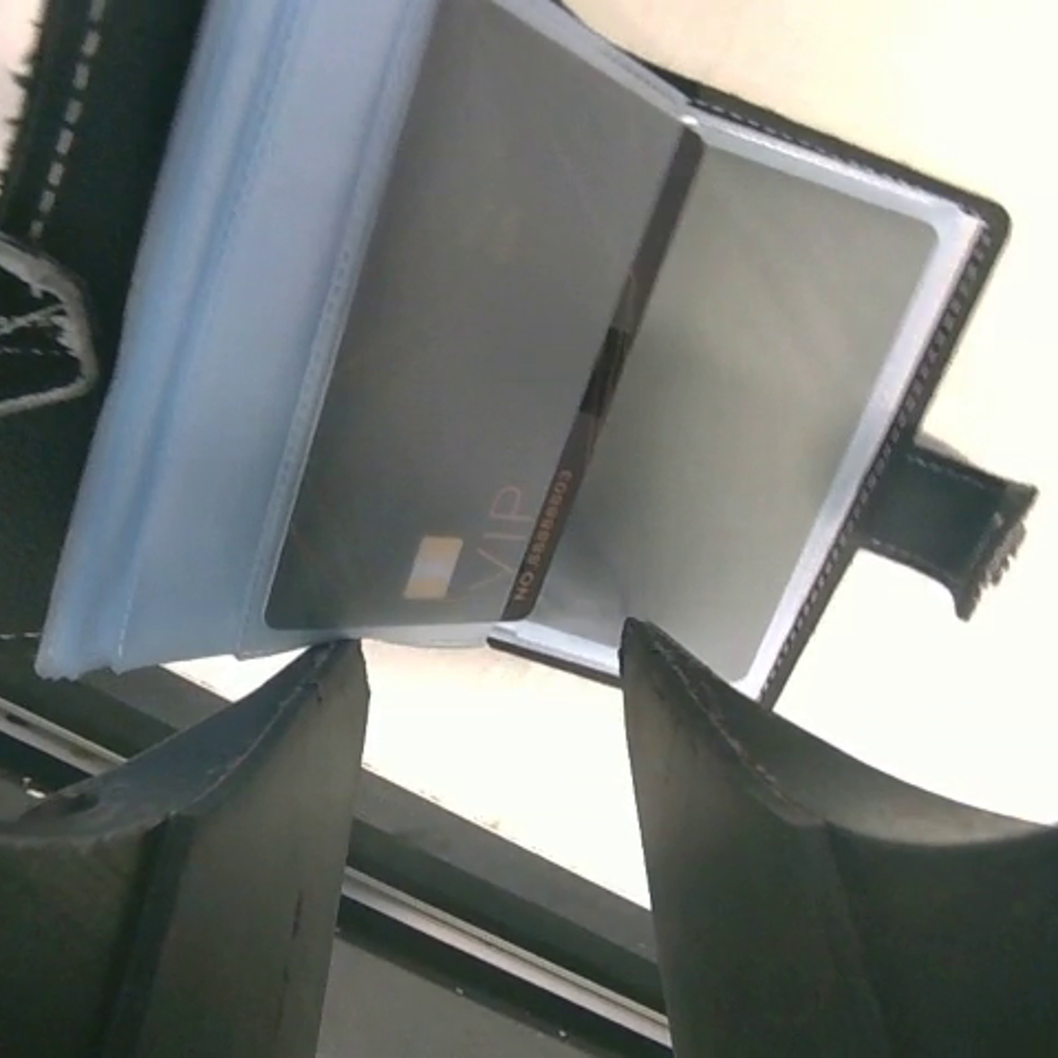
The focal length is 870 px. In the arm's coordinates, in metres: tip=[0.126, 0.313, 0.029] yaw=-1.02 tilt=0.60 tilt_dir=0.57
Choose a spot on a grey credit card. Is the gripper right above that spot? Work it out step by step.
Grey credit card: pixel (536, 148)
Going straight down, the gripper lands at: (500, 613)
Gap right in the image ≈ 0.007 m
Gap up in the image ≈ 0.076 m
Image right, in the arm's axes = (cos(yaw), sin(yaw)) = (cos(-1.02), sin(-1.02)) = (0.523, -0.852)
Image up, in the arm's axes = (-sin(yaw), cos(yaw)) = (0.852, 0.523)
Move = gap right × image right + gap up × image up = 0.007 × (0.523, -0.852) + 0.076 × (0.852, 0.523) = (0.068, 0.034) m
Goal = tip + move = (0.126, 0.313) + (0.068, 0.034) = (0.194, 0.347) m
Length of the move = √(0.068² + 0.034²) = 0.076 m
Lined up (within 0.02 m)? 0.076 ≥ 0.02, so no
